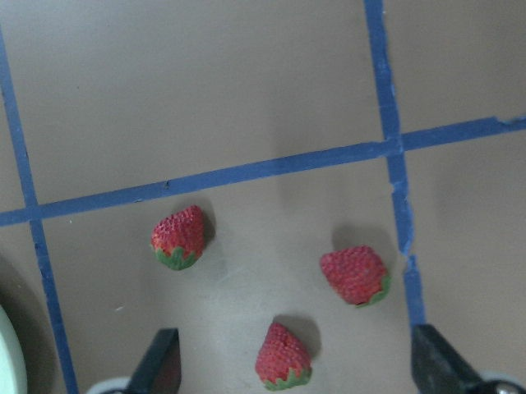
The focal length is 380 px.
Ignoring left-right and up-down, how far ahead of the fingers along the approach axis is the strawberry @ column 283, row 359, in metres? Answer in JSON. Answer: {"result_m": 0.049}
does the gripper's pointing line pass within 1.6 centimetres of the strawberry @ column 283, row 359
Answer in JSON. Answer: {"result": false}
